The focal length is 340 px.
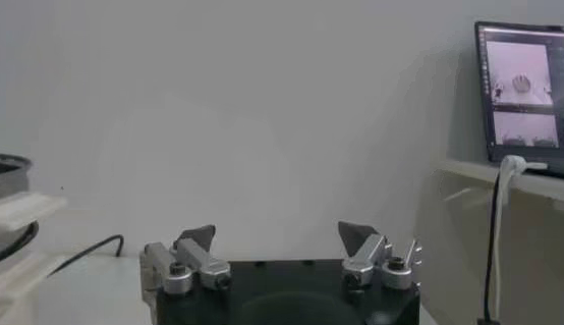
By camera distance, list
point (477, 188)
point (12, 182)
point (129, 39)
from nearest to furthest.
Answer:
point (12, 182) → point (477, 188) → point (129, 39)

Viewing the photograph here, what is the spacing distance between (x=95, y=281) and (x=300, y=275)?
51.0 centimetres

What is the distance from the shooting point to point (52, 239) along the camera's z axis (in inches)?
25.49

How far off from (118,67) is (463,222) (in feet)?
2.33

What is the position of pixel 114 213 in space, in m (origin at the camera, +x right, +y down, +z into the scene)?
(-0.329, 0.100, 0.643)

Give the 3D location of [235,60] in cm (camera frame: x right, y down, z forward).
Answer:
(-8.5, -18.6, 60.8)

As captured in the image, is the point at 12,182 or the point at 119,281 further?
the point at 119,281

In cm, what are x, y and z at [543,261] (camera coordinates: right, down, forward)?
(40.6, 15.3, 53.6)

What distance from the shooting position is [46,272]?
29.8 cm

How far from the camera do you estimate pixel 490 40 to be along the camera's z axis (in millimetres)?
573

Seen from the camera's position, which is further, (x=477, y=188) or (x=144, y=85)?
(x=144, y=85)

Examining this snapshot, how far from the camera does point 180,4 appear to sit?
23.13 inches

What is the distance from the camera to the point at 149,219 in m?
0.65

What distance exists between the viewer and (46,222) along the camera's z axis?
641 mm

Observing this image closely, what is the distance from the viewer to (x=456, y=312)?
67.5 cm

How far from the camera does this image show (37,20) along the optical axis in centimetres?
58.0

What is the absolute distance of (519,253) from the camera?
1.819 ft

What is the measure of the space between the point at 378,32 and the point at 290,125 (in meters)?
0.23

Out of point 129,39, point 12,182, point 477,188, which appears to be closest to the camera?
point 12,182

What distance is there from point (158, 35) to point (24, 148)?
336 millimetres

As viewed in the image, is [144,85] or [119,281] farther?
[144,85]

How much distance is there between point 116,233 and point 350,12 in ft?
2.00

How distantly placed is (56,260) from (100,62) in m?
0.41
